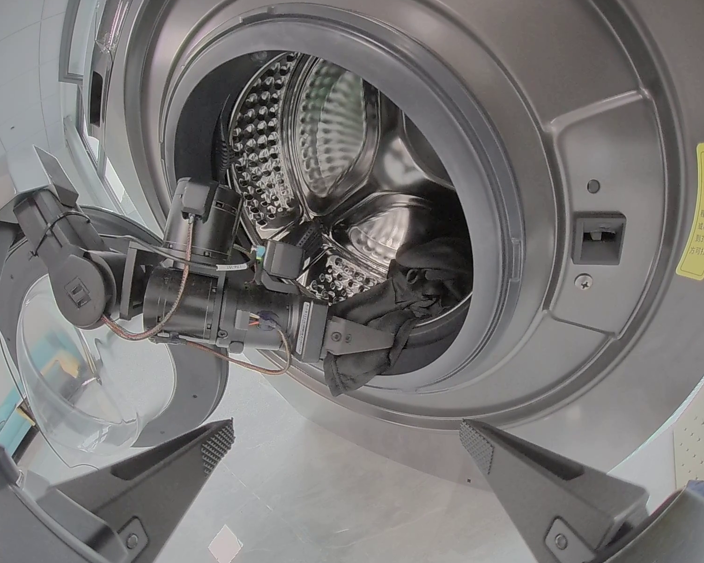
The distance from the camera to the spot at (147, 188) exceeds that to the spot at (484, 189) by 150 mm.
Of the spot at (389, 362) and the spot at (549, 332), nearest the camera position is the spot at (549, 332).
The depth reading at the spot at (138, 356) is 262 mm.
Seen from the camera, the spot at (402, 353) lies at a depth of 239 mm.
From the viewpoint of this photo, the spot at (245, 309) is 167 mm away.
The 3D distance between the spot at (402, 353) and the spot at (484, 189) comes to 188 mm.
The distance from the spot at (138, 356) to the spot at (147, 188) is 232 mm.
